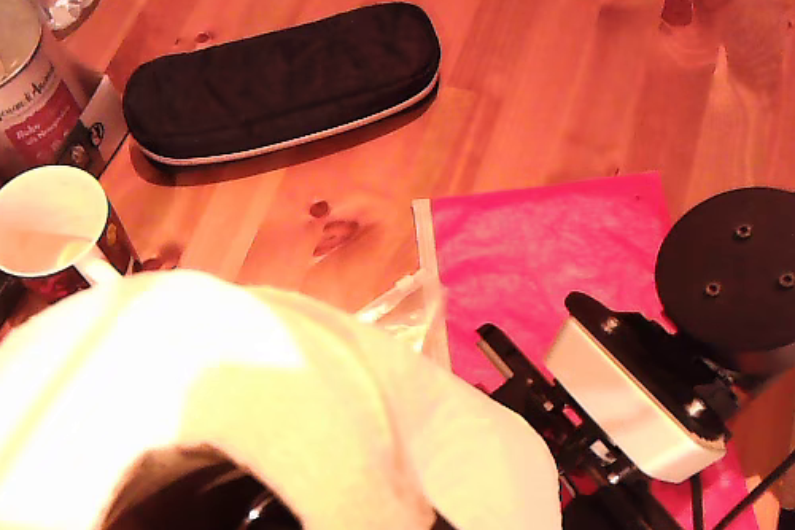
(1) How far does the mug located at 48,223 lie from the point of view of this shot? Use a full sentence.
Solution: From where the picture was taken, the mug located at 48,223 is about 47.0 cm away.
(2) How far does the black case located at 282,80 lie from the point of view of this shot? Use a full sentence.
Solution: From where the picture was taken, the black case located at 282,80 is about 52.5 cm away.
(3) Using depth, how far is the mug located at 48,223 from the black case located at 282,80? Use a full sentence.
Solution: The real-world distance between the mug located at 48,223 and the black case located at 282,80 is approximately 19.5 cm.
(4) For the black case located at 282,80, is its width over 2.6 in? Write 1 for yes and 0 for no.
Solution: 1
